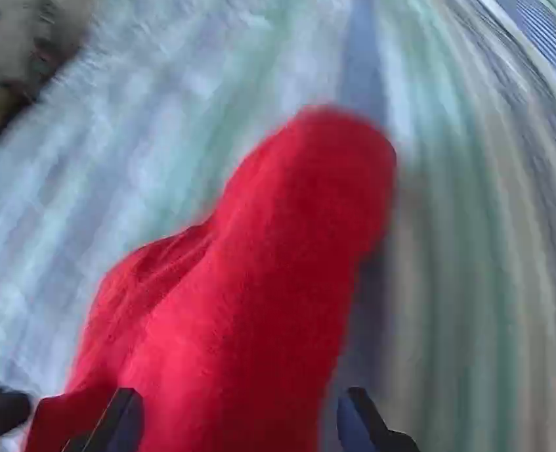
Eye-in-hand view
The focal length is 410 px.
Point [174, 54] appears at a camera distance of 681 mm.
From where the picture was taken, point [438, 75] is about 295 mm away.
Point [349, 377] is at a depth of 177 mm.
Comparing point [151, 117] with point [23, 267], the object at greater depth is point [151, 117].
